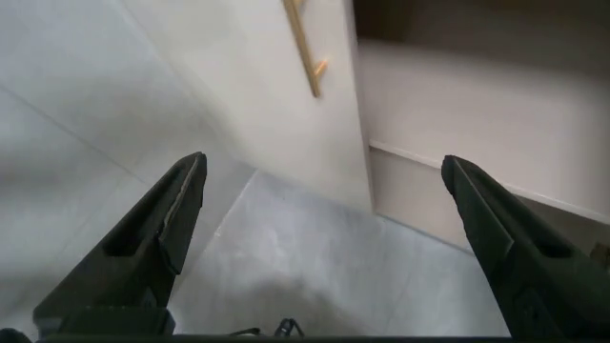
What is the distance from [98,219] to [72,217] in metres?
0.05

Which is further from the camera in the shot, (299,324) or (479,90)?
(299,324)

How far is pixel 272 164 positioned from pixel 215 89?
0.906 feet

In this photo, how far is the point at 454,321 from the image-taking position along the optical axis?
0.72 metres

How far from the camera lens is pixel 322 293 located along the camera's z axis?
0.83m

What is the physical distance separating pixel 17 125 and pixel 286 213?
65.6 cm

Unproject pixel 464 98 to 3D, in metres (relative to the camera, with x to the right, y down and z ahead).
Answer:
(0.282, -0.125, 0.549)

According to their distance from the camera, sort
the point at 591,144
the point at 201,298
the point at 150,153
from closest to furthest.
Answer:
the point at 591,144 < the point at 150,153 < the point at 201,298

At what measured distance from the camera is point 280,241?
0.93 m

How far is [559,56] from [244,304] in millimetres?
910

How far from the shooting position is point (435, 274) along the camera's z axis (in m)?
0.78

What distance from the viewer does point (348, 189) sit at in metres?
0.66

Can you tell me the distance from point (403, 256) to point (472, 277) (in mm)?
163

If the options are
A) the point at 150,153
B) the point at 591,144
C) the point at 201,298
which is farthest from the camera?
the point at 201,298

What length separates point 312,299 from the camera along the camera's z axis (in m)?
0.83

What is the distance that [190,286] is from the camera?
95.2cm

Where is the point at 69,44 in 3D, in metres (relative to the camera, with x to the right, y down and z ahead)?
(-0.360, -0.192, 0.477)

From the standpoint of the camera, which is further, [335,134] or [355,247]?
[355,247]

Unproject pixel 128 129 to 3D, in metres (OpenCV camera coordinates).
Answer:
(-0.342, -0.079, 0.608)

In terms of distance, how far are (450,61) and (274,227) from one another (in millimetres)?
642

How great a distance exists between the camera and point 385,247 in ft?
2.77

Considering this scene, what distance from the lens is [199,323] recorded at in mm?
903

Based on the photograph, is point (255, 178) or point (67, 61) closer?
point (67, 61)
